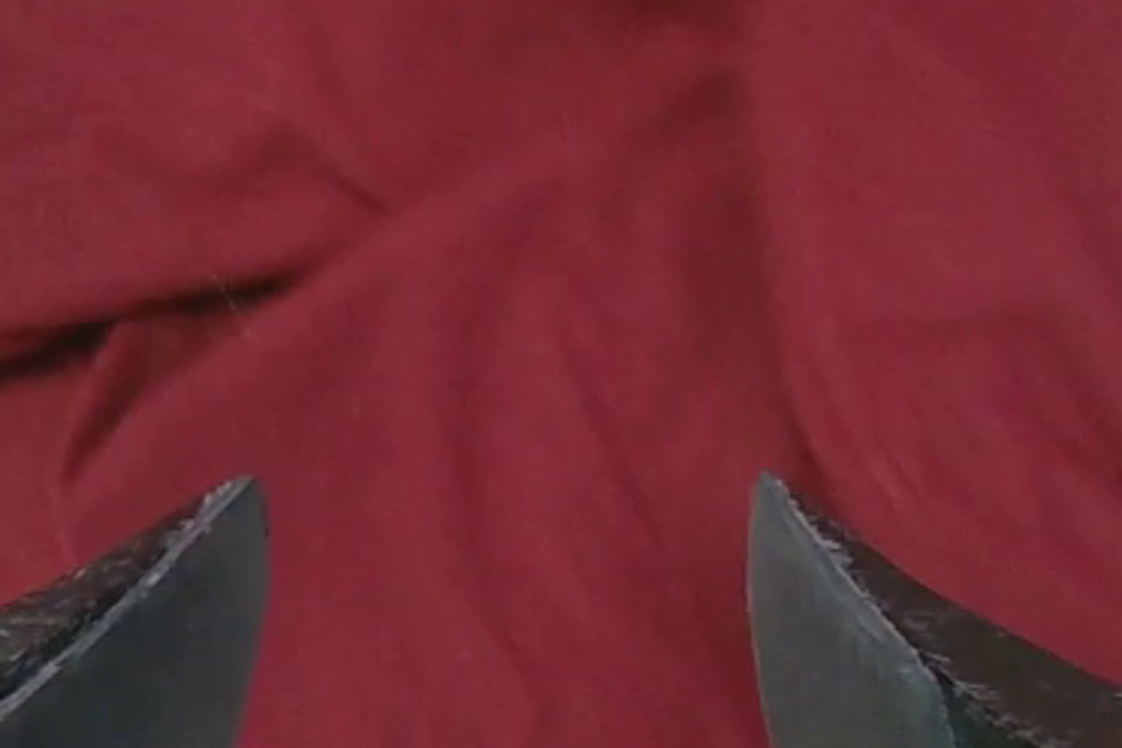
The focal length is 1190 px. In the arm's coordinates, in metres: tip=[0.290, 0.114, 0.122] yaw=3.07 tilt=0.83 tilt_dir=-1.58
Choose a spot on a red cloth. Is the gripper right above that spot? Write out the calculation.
Red cloth: pixel (508, 101)
Spot straight below the gripper: (553, 436)
Error right in the image: about -0.009 m
Error up in the image: about 0.067 m
Image right, in the arm's axes = (cos(yaw), sin(yaw)) = (cos(3.07), sin(3.07)) = (-0.997, 0.072)
Image up, in the arm's axes = (-sin(yaw), cos(yaw)) = (-0.072, -0.997)
Move = error right * image right + error up * image up = -0.009 * (-0.997, 0.072) + 0.067 * (-0.072, -0.997) = (0.004, -0.067) m
New position = tip + move = (0.290, 0.114) + (0.004, -0.067) = (0.294, 0.047) m
Distance to move = sqrt(0.004^2 + (-0.067)^2) = 0.067 m
Lined up (within 0.02 m)? 0.067 >= 0.02, so no
